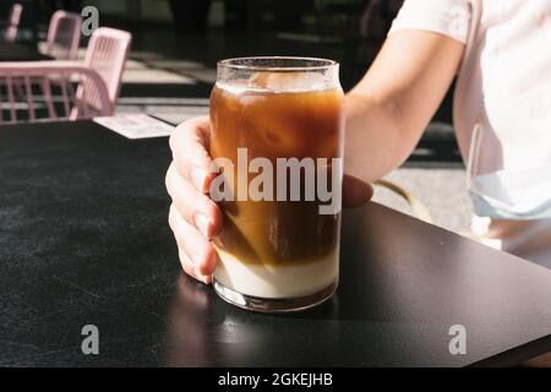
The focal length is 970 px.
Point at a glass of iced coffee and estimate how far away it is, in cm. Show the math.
Location: (278, 180)
Endpoints: (278, 58), (278, 310)
Span in the image = 310 - 58 = 252 px
Actual span ≈ 14.8 cm
Depth = focal length * actual span / span in the image = 970 * 14.8 / 252 = 57.0 cm
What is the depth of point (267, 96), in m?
0.561
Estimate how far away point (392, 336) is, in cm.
55.6
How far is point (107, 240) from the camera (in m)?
0.681
